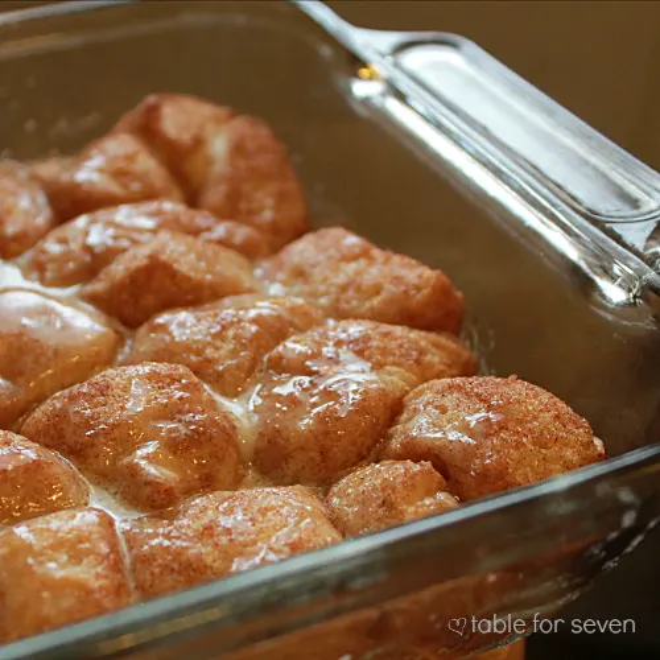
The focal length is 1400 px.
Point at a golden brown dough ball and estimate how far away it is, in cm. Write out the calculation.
Position in the image: (126, 232)
Opposite edges: (25, 259), (258, 232)
Size in pixels = √((258 - 25)² + (259 - 232)²) = 235 px
Actual size ≈ 5.6 cm
Depth = focal length × actual size / size in pixels = 1400 × 5.6 / 235 = 33.4 cm
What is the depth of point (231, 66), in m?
0.395
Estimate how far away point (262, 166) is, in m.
0.368
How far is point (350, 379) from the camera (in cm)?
29.6
